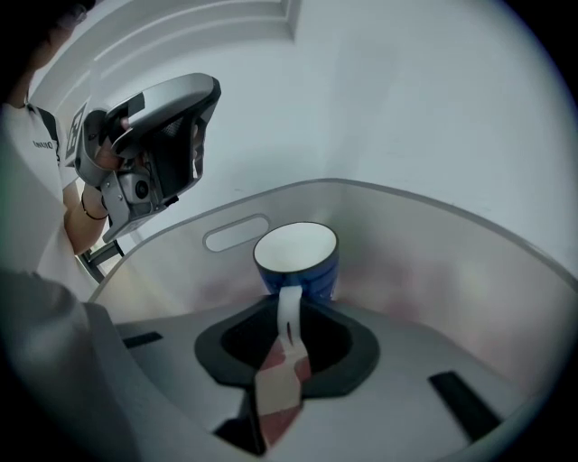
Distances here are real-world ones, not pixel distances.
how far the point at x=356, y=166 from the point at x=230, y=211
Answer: In the real scene, the point at x=356, y=166 and the point at x=230, y=211 are separated by 41.7 cm, point to point.
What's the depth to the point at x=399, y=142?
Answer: The range from the camera to the point at x=399, y=142 is 23.3 cm.
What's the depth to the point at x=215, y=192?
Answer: The point at x=215, y=192 sits 50.0 cm from the camera.
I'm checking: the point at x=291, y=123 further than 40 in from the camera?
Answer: No
